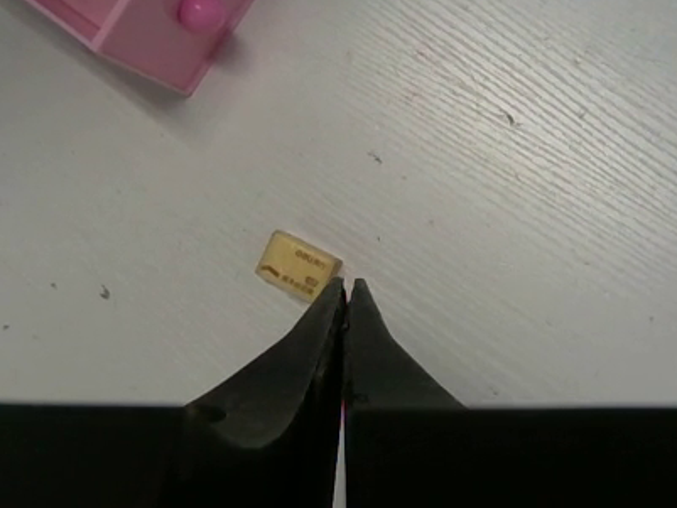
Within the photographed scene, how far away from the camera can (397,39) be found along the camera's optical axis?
299 millimetres

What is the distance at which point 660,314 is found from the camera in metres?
0.267

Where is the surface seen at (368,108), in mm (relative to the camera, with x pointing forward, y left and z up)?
(302, -14, 67)

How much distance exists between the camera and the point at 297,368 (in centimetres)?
9.5

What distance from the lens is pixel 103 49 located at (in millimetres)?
256

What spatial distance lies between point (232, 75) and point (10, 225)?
0.468 feet

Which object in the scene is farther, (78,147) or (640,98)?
(78,147)

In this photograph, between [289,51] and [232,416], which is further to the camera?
[289,51]

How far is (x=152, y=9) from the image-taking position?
10.40 inches

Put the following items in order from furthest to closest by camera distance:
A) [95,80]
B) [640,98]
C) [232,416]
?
[95,80]
[640,98]
[232,416]

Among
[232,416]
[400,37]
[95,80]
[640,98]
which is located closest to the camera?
[232,416]

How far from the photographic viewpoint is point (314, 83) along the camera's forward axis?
0.309 meters

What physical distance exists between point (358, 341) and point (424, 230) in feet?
0.630

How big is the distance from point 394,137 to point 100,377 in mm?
187

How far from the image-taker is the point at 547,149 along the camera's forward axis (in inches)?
11.02

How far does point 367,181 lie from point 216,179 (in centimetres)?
7.4

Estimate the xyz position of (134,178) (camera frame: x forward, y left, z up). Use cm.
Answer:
(33.3, 10.1, 3.8)

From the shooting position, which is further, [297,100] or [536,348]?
[297,100]

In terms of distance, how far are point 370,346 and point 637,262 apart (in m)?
0.205

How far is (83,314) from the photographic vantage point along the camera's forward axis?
0.340 m

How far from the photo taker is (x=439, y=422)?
34 millimetres

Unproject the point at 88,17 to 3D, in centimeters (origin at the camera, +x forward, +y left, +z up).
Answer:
(33.9, 12.8, 12.1)

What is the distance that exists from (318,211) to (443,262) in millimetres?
62
